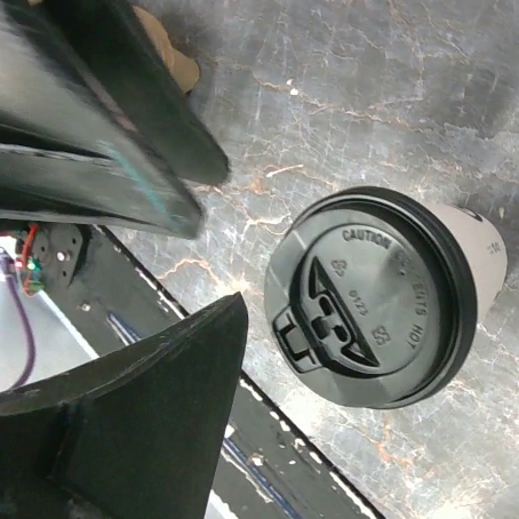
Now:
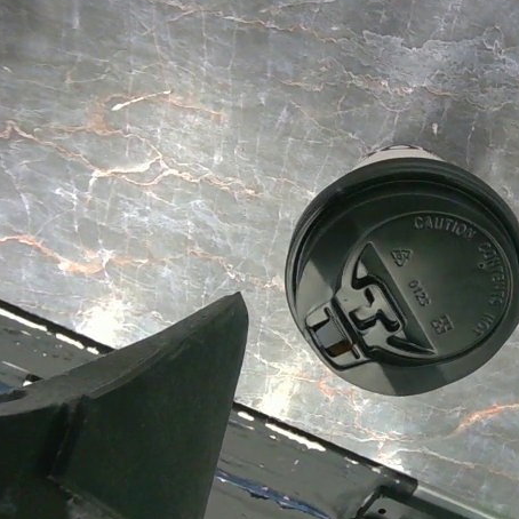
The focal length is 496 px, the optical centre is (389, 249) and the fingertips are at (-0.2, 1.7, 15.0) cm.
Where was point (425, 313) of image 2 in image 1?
[366, 323]
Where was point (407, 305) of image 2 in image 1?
[352, 316]
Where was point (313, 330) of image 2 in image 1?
[281, 334]
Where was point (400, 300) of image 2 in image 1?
[347, 312]
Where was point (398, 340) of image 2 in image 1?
[350, 350]
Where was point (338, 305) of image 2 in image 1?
[300, 313]
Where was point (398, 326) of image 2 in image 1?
[348, 337]
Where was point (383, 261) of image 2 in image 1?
[326, 271]
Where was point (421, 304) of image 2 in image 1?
[361, 314]
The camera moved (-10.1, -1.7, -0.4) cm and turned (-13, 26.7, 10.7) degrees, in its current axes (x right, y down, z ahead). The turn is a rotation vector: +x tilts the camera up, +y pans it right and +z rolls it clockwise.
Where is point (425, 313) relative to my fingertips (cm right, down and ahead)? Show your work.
Same point in image 1: (366, 323)
Lens distortion: small
Without the rotation = (366, 323) rotated by (13, -26.7, -10.7) degrees = (118, 238)
Parallax in x = 118 - 425 = -307 px
Pixels from centre = 118 - 389 = -271 px
Depth = (focal length * move right - pixels from centre * move ahead) / parallax = (496 * (-10.1) - (-271) * (-0.4)) / (-307) = (-5009.6 - 108.4) / (-307) = -5118 / (-307) = 16.7 cm
Right of the camera = (x - centre x) * depth / focal length = (425 - 389) * 16.7 / 496 = 1.2 cm
Down from the camera = (y - centre y) * depth / focal length = (313 - 249) * 16.7 / 496 = 2.2 cm
From the fingertips = (right, down, depth) - fingertips = (1.2, 2.2, 16.7) - (-0.2, 1.7, 15.0) = (1.4, 0.5, 1.7) cm
Would the fingertips close on that exact spot? maybe
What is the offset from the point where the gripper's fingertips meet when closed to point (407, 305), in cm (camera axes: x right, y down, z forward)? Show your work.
Same point in image 1: (352, 316)
Lens distortion: small
Without the rotation = (352, 316) rotated by (13, -26.7, -10.7) degrees = (98, 234)
Parallax in x = 98 - 407 = -309 px
Pixels from centre = 98 - 389 = -291 px
Depth = (focal length * move right - pixels from centre * move ahead) / parallax = (496 * (-10.1) - (-291) * (-0.4)) / (-309) = (-5009.6 - 116.4) / (-309) = -5126 / (-309) = 16.6 cm
Right of the camera = (x - centre x) * depth / focal length = (407 - 389) * 16.6 / 496 = 0.6 cm
Down from the camera = (y - centre y) * depth / focal length = (305 - 249) * 16.6 / 496 = 1.9 cm
From the fingertips = (right, down, depth) - fingertips = (0.6, 1.9, 16.6) - (-0.2, 1.7, 15.0) = (0.8, 0.2, 1.6) cm
Would the fingertips close on that exact spot? maybe
